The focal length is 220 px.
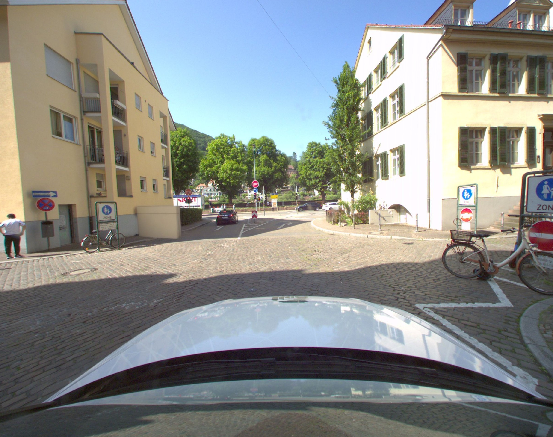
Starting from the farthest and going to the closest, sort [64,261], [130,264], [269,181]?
[269,181] > [64,261] > [130,264]

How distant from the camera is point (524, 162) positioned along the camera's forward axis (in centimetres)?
1054

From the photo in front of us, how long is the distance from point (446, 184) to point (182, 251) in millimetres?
12115

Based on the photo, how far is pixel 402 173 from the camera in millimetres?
13095

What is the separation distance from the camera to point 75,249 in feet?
34.3

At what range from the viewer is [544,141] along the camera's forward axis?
1064 centimetres

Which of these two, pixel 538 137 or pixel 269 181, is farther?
pixel 269 181

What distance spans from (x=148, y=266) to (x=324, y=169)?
46.2 m

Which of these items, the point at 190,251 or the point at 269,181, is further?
the point at 269,181

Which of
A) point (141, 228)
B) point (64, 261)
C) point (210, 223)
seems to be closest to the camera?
point (64, 261)

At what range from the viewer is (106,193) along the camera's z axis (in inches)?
557

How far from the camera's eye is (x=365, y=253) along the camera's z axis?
6810mm

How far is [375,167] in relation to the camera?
16382 millimetres

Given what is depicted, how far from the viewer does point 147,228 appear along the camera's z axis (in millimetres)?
15647

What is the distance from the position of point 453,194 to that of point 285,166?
40.1 meters

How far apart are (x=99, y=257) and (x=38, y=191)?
4.82 metres

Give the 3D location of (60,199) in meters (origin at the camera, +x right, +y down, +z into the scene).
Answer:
(-10.22, -0.93, 11.11)

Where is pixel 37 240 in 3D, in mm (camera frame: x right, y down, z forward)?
(-10251, 924, 10183)

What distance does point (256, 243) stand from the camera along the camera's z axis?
31.3ft

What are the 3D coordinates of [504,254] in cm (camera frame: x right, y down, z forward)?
(433, 67, 405)

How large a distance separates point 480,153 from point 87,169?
20.8 meters

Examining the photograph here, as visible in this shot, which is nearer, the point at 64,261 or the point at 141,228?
the point at 64,261

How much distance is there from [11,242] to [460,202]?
59.2 feet
